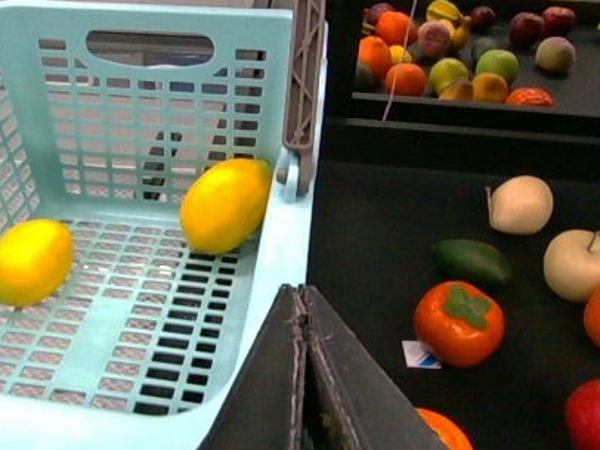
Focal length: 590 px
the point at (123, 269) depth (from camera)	0.467 m.
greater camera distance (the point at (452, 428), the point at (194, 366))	The point at (452, 428).
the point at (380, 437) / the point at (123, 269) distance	0.426 m.
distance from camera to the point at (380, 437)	0.069 m.
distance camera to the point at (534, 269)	0.752 m.
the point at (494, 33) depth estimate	1.507 m.
